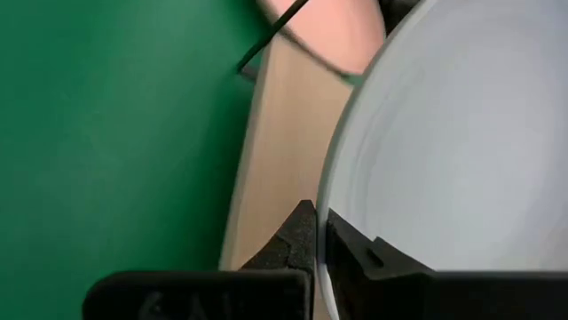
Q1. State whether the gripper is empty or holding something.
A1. Holding something

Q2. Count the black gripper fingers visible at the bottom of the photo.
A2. There are two black gripper fingers.

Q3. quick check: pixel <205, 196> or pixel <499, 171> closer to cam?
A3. pixel <499, 171>

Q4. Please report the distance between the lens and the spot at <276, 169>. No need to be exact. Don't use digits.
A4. seven inches

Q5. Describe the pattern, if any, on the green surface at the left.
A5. The green surface is plain, with no visible pattern.

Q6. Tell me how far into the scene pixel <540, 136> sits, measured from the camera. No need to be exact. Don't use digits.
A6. five inches

